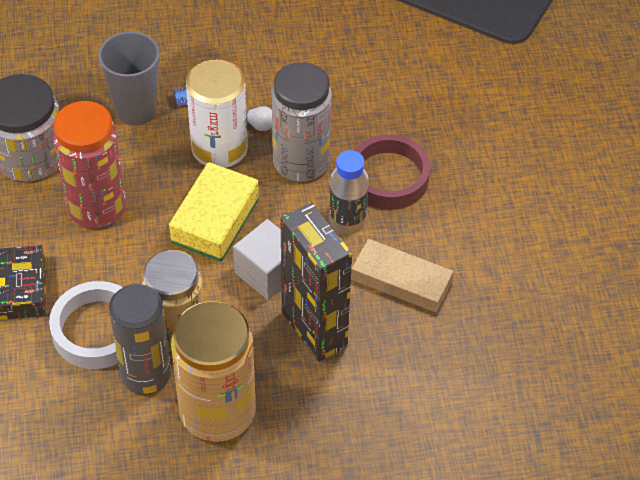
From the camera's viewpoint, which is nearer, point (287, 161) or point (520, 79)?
point (287, 161)

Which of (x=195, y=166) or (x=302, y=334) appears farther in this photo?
(x=195, y=166)

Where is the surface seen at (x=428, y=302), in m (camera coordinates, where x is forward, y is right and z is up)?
(1.672, 0.118, -0.068)

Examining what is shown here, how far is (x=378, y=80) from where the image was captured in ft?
6.17

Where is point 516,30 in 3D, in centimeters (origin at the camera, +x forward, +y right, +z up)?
(192.0, 24.5, 26.1)

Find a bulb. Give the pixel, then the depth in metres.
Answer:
(260,118), 1.809 metres

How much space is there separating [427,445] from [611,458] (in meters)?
0.19

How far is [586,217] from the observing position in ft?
5.78

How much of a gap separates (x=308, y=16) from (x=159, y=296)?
55.2 centimetres

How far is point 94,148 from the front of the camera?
1631mm

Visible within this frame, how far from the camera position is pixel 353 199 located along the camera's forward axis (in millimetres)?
1693

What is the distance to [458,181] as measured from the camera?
1.79 m

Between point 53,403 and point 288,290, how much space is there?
272mm

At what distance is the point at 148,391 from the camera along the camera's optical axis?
1.61 metres

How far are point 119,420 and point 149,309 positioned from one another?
148mm

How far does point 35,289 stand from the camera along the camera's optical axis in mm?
1659

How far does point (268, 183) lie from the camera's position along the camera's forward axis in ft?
5.86

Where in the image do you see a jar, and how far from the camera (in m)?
(301,121), 1.693 m

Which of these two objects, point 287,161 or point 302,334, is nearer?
point 302,334
